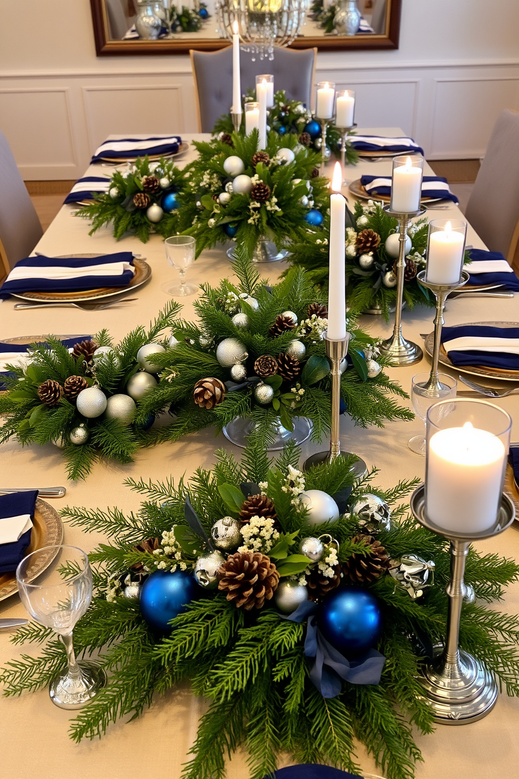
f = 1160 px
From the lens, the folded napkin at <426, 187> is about 277cm away.
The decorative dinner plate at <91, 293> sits 225cm from the camera.
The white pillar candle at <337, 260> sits 149cm from the camera.
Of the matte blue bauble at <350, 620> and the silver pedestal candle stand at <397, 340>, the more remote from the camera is the silver pedestal candle stand.
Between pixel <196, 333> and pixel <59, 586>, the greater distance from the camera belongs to pixel <196, 333>.
